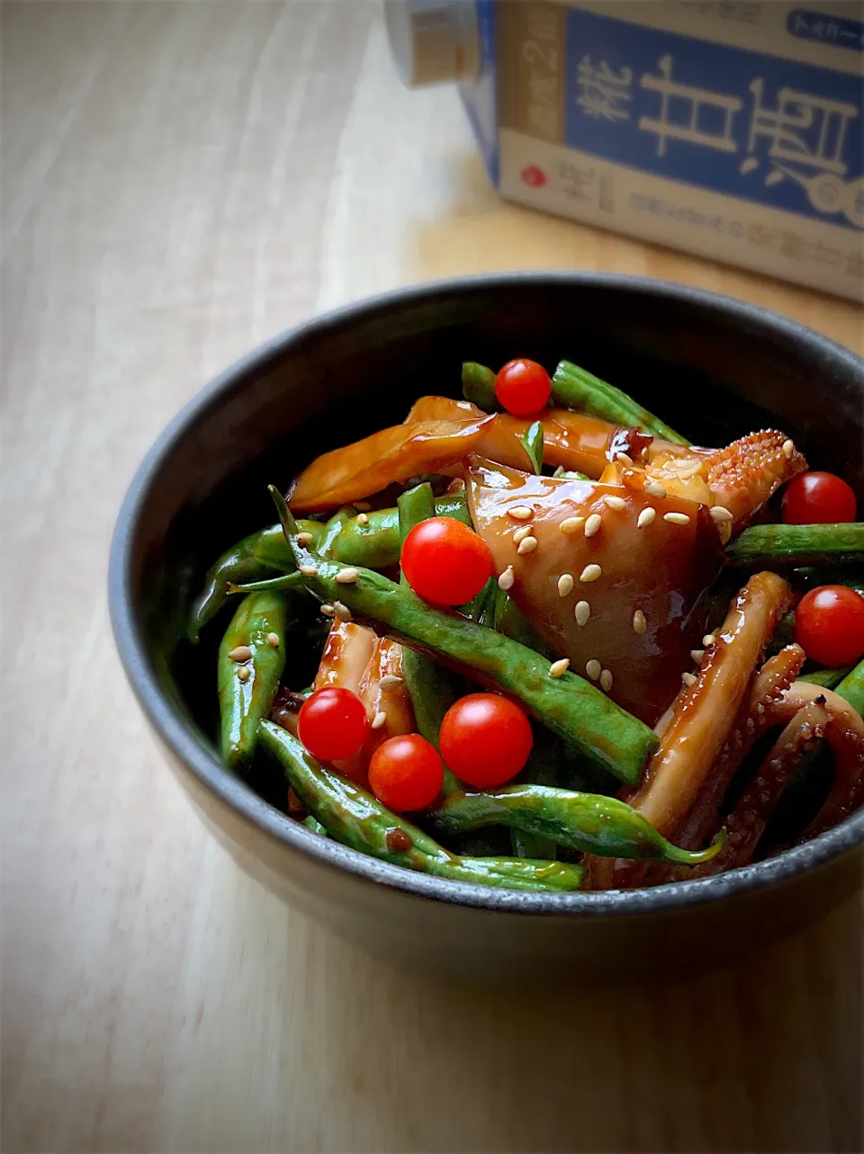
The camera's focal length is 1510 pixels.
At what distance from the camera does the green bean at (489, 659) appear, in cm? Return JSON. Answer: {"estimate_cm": 25.7}
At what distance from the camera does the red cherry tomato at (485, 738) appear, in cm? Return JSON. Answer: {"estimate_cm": 24.8}
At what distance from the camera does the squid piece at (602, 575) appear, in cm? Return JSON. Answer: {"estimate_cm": 26.0}
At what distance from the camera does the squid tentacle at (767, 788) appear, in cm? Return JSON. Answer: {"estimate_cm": 25.7}
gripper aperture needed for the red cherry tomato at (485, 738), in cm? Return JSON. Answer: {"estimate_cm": 1.6}
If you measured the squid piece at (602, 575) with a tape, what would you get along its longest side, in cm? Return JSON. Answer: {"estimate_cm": 5.2}
